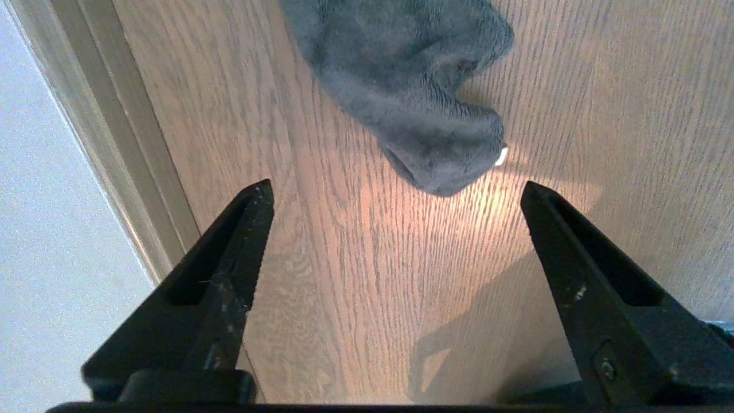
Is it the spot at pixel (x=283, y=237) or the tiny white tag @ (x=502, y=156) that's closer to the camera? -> the tiny white tag @ (x=502, y=156)
